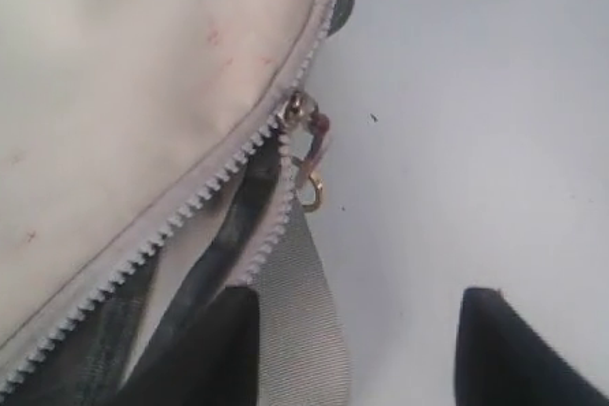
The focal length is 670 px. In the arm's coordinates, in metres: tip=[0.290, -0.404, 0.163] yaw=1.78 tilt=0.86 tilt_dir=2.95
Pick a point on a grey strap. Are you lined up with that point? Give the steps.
Grey strap: at (316, 401)
Spot straight below the gripper: (183, 389)
Gap right in the image ≈ 0.046 m
Gap up in the image ≈ -0.004 m
Image right, in the arm's axes = (cos(yaw), sin(yaw)) = (cos(1.78), sin(1.78)) = (-0.208, 0.978)
Image up, in the arm's axes = (-sin(yaw), cos(yaw)) = (-0.978, -0.208)
Move = gap right × image right + gap up × image up = 0.046 × (-0.208, 0.978) + (-0.004) × (-0.978, -0.208) = (-0.006, 0.046) m
Target = tip + move = (0.290, -0.404) + (-0.006, 0.046) = (0.284, -0.358) m
Distance to move = √((-0.006)² + 0.046²) = 0.046 m
Lined up (within 0.02 m)? 0.046 ≥ 0.02, so no
